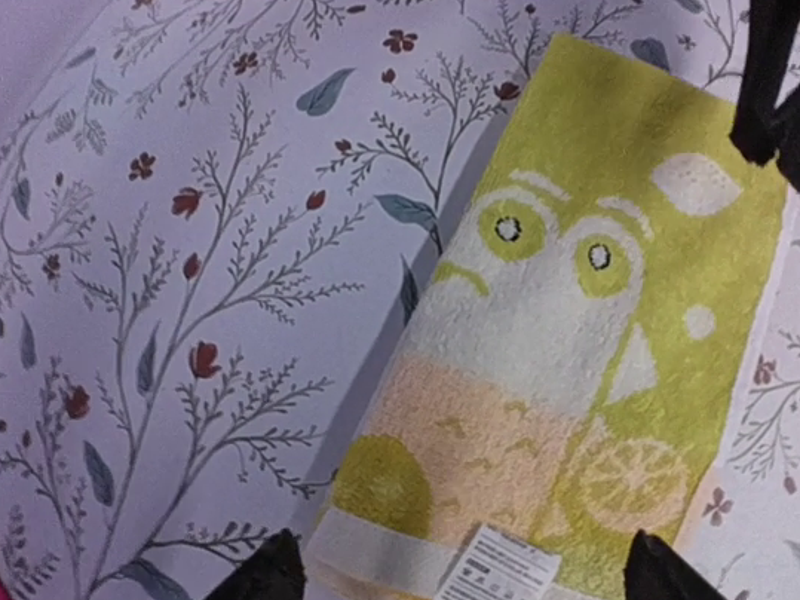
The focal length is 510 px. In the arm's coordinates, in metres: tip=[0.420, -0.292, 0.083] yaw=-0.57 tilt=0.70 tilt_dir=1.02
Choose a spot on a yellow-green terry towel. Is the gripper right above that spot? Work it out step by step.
Yellow-green terry towel: pixel (551, 406)
Going straight down, the gripper lands at: (469, 514)
Gap right in the picture ≈ 0.028 m
Gap up in the picture ≈ 0.036 m
Picture right, in the arm's axes = (cos(yaw), sin(yaw)) = (cos(-0.57), sin(-0.57)) = (0.842, -0.540)
Picture up, in the arm's axes = (-sin(yaw), cos(yaw)) = (0.540, 0.842)
Move = gap right * picture right + gap up * picture up = 0.028 * (0.842, -0.540) + 0.036 * (0.540, 0.842) = (0.043, 0.015) m
Target = tip + move = (0.420, -0.292) + (0.043, 0.015) = (0.463, -0.277) m
Length of the move = sqrt(0.043^2 + 0.015^2) = 0.046 m
Lined up (within 0.02 m)? 0.046 >= 0.02, so no
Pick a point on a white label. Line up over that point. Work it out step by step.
White label: pixel (499, 579)
Going straight down, the gripper lands at: (469, 514)
Gap right in the picture ≈ 0.011 m
Gap up in the picture ≈ -0.024 m
Picture right, in the arm's axes = (cos(yaw), sin(yaw)) = (cos(-0.57), sin(-0.57)) = (0.842, -0.540)
Picture up, in the arm's axes = (-sin(yaw), cos(yaw)) = (0.540, 0.842)
Move = gap right * picture right + gap up * picture up = 0.011 * (0.842, -0.540) + (-0.024) * (0.540, 0.842) = (-0.004, -0.026) m
Target = tip + move = (0.420, -0.292) + (-0.004, -0.026) = (0.416, -0.318) m
Length of the move = sqrt((-0.004)^2 + (-0.026)^2) = 0.026 m
Already lined up (within 0.02 m)? 0.026 >= 0.02, so no
